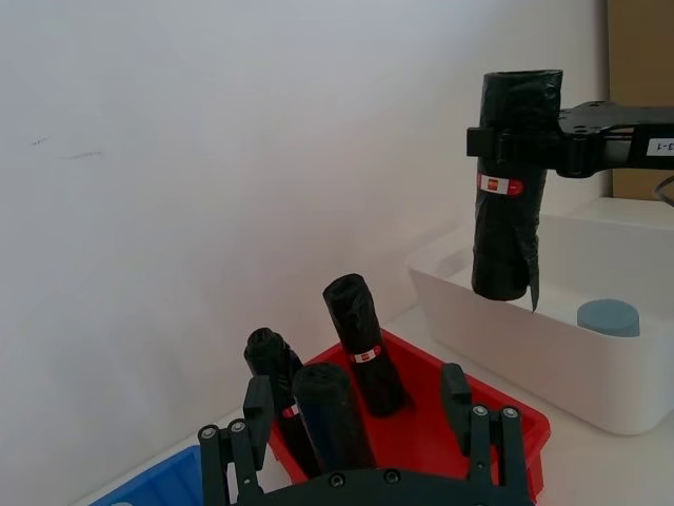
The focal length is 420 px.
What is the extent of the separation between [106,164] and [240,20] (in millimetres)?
217

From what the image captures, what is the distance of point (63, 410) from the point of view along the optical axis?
444 millimetres

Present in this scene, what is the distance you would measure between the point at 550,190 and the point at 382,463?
1.910 feet

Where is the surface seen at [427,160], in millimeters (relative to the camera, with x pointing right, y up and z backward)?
(131, 129, -619)

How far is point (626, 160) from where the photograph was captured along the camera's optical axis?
230mm

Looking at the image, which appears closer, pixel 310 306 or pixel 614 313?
pixel 614 313

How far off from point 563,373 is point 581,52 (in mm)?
635

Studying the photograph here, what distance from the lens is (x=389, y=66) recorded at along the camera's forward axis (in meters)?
0.56

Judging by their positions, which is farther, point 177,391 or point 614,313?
point 177,391

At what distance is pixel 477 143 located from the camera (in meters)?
0.27

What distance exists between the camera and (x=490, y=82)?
0.867 ft

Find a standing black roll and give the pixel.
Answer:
(328, 412)

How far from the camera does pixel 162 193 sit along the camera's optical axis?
457 millimetres

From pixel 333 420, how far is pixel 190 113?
356 mm

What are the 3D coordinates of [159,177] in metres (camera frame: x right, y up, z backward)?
(-0.196, 0.077, -0.452)

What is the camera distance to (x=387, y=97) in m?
0.57

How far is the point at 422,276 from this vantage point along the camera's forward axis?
1.634ft

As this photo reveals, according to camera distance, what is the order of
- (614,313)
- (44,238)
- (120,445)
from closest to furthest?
(614,313) → (44,238) → (120,445)
